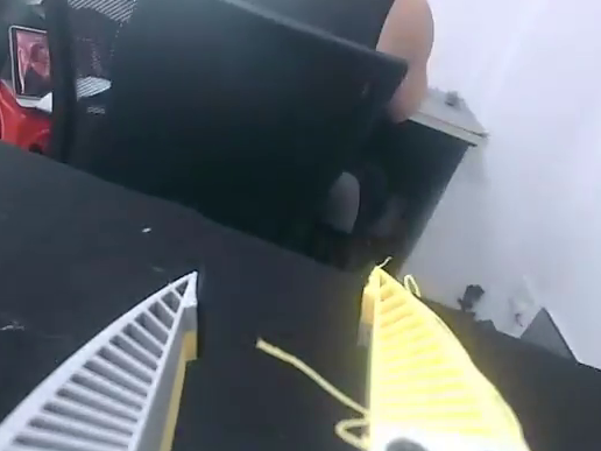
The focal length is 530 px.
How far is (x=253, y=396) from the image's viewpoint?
1.129 ft

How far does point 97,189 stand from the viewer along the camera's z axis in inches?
20.10

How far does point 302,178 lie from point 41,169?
35.9 cm

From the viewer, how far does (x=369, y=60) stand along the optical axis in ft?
2.141

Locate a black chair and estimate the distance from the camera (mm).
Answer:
[232, 114], 685 mm

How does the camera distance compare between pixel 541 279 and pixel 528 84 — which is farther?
pixel 528 84

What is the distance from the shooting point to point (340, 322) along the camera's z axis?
0.461 metres

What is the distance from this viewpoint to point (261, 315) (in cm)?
42.3

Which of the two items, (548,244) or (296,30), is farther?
(548,244)

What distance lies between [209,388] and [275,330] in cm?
8.9

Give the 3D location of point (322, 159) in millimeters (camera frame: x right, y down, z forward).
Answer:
(30, -93, 736)

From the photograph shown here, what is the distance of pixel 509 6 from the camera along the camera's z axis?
1.674 meters

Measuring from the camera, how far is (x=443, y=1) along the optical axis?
5.490ft

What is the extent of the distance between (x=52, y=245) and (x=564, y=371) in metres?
0.472

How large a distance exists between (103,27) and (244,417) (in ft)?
1.661

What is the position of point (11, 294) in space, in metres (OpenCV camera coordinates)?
(-0.198, 0.047, 0.350)

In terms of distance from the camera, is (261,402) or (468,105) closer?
(261,402)

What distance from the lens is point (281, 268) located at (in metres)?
0.498
